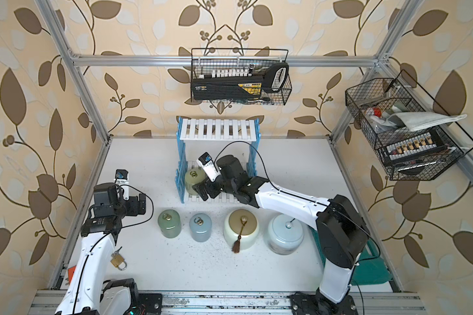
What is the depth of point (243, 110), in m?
1.136
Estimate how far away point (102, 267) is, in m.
0.500
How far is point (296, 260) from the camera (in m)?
0.860
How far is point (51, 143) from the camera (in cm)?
84.6
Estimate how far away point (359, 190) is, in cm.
107.8
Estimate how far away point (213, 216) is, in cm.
95.9
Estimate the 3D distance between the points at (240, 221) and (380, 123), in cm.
55.2
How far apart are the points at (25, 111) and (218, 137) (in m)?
0.610
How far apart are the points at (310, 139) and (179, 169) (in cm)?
71.9
